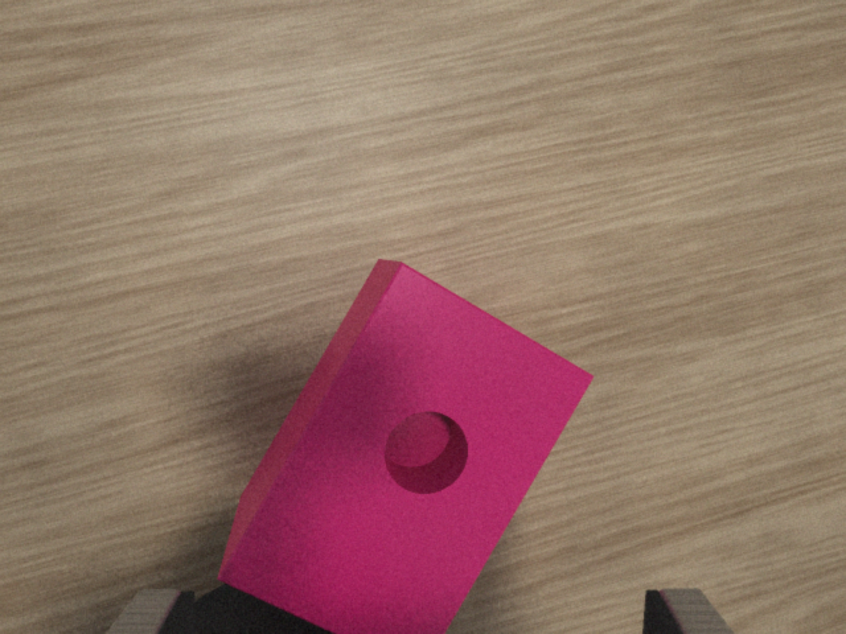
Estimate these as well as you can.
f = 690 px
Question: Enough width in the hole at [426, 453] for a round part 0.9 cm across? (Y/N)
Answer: Y

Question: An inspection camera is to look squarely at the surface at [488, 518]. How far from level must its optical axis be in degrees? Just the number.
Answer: 90

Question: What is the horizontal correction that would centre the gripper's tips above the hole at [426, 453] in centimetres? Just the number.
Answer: 1.4

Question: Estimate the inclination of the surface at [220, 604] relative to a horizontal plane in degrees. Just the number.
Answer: 90

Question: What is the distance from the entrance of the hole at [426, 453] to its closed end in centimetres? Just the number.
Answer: 1.8

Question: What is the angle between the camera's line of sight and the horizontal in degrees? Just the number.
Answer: 79

